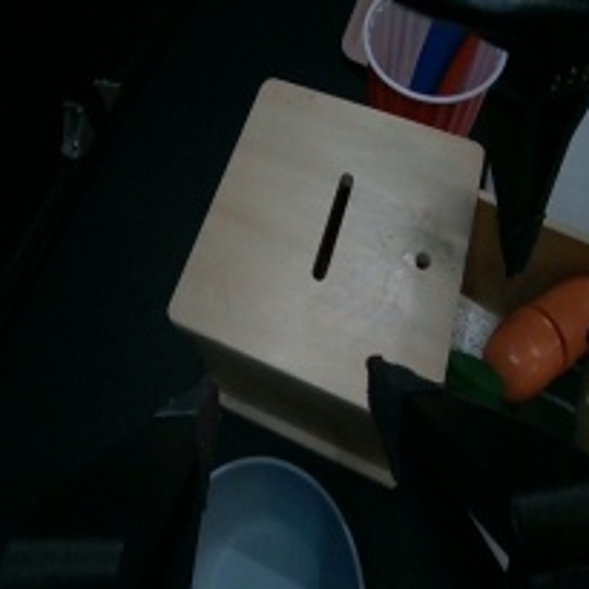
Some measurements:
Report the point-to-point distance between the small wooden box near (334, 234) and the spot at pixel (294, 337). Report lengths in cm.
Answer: 5.9
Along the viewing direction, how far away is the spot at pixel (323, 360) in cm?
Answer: 23.3
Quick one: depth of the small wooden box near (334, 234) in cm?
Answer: 26.9
